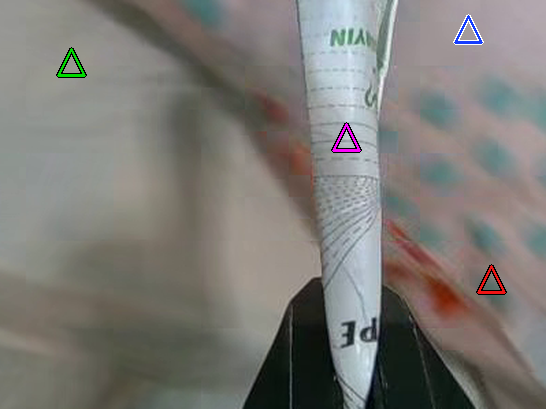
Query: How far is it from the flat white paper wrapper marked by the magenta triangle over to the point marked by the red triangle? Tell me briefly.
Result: Best guess: 7.2 inches.
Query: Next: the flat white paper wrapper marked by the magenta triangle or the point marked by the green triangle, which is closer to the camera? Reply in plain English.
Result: The flat white paper wrapper marked by the magenta triangle, by the look of it.
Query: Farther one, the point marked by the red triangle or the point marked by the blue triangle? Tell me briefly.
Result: It's the point marked by the red triangle.
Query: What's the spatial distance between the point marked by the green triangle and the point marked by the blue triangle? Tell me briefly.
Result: Around 9.3 inches, point to point.
